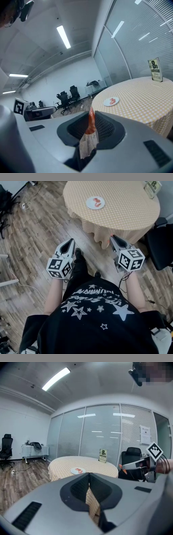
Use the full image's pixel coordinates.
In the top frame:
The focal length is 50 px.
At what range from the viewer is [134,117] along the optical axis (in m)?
0.171

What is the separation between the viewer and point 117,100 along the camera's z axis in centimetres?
39.4

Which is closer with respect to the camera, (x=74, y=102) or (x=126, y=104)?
(x=126, y=104)

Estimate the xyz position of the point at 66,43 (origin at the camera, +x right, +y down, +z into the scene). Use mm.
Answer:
(-884, -1777, 1679)

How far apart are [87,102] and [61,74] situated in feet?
8.356

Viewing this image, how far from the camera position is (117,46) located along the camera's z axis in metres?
0.935

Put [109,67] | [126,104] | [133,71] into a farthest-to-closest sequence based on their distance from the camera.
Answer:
1. [109,67]
2. [133,71]
3. [126,104]

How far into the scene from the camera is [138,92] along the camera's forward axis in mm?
324

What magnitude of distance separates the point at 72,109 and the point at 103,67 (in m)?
2.584

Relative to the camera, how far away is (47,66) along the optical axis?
3.225 m

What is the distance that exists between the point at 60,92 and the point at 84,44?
11.507 ft

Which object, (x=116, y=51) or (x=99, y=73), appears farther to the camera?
(x=99, y=73)

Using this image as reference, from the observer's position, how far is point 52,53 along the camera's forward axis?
9.023 feet

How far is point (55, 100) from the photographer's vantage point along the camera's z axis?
3436 millimetres

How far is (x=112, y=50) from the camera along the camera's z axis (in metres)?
1.229

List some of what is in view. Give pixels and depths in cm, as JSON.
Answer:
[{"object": "plate", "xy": [111, 101], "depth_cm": 43.3}]

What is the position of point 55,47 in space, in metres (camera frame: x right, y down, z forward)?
(-1.929, -2.384, 2.459)

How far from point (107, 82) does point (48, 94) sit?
4231 millimetres
